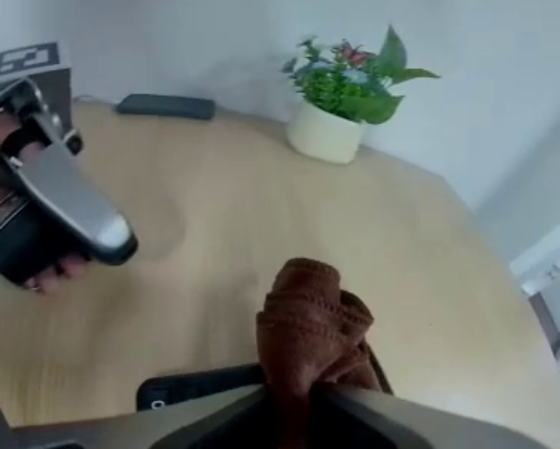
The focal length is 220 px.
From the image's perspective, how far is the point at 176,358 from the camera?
0.12m

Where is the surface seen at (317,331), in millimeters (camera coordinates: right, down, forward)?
(16, 45, 87)

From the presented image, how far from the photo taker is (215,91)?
0.39 m

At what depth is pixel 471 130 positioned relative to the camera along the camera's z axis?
0.51 m

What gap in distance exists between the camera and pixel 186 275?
17.0 centimetres

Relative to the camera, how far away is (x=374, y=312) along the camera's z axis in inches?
7.55

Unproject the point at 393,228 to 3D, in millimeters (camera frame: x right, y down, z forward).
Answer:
(165, 3, 304)

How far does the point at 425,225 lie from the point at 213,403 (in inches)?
15.71

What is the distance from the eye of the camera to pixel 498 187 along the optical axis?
2.294ft

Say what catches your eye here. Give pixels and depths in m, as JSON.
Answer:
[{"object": "calculator", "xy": [182, 390], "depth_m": 0.096}, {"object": "pot", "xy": [323, 134], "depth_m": 0.340}, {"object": "cloth", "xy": [309, 322], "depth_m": 0.089}]

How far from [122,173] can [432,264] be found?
412 mm

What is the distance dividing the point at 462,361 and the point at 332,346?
0.738 ft

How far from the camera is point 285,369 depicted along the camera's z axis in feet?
0.26

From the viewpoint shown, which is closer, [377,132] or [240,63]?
[240,63]

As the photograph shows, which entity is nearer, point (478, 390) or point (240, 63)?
point (478, 390)

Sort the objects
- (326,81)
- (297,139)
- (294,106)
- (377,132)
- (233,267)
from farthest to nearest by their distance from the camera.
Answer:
(377,132) → (294,106) → (297,139) → (326,81) → (233,267)

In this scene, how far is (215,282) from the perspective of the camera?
173 millimetres

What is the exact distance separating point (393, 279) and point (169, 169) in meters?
0.29
